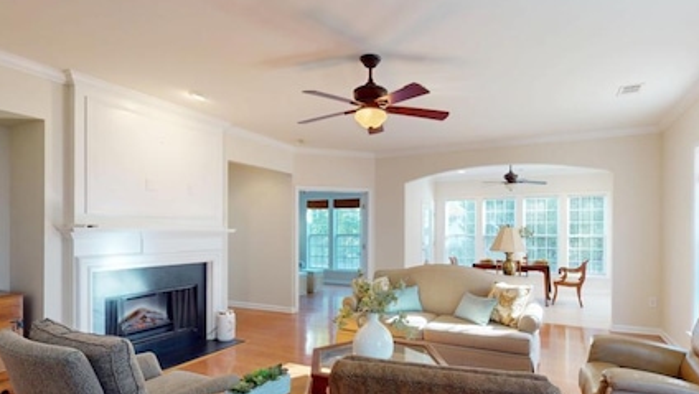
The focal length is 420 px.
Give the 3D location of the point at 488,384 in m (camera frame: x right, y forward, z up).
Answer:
(0.39, 1.13, -0.53)

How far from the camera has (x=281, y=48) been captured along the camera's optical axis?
321 cm

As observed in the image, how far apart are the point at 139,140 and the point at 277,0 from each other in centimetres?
258

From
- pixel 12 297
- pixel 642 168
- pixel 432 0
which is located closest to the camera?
pixel 432 0

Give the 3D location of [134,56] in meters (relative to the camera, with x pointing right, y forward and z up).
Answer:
(-1.67, 3.50, 1.08)

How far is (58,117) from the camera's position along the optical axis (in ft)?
12.7

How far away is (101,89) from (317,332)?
11.7ft

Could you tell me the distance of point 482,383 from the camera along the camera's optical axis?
114 centimetres

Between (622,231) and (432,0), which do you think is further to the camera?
(622,231)

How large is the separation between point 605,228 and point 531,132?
162 inches

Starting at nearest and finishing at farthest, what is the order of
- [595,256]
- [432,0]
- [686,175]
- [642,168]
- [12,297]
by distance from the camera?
[432,0]
[12,297]
[686,175]
[642,168]
[595,256]

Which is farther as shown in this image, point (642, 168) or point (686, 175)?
point (642, 168)

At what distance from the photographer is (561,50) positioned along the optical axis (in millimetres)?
3130

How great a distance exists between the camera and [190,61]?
3.54 meters

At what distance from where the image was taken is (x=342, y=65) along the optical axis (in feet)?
11.5

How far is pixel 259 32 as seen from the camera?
2968mm

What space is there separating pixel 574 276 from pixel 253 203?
6.59 meters

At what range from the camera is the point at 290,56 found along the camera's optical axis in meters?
3.35

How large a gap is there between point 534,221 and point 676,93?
5.35 metres

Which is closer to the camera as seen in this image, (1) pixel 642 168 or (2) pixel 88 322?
(2) pixel 88 322

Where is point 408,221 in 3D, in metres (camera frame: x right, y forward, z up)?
(1.02, 7.17, -0.45)

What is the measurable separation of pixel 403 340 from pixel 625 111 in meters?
3.59

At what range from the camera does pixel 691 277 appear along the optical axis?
3979 millimetres
